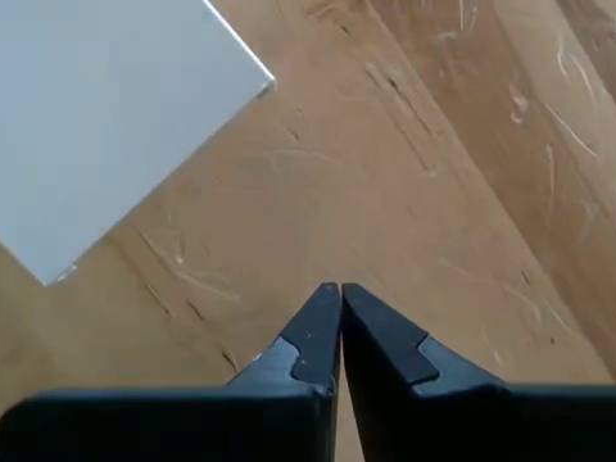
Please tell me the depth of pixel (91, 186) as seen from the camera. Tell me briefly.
The distance between the lens and pixel (91, 186) is 11.2 cm.
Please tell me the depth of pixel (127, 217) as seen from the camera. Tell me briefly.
The distance between the lens and pixel (127, 217) is 11.5 cm.
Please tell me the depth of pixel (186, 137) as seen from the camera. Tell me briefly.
The distance between the lens and pixel (186, 137) is 11.3 cm.
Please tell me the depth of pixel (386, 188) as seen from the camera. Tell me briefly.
The distance between the lens and pixel (386, 188) is 11.9 cm.
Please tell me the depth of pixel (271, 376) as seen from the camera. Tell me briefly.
The distance between the lens and pixel (271, 376) is 5.9 cm.
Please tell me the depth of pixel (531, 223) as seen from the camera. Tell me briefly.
The distance between the lens and pixel (531, 223) is 12.3 cm.
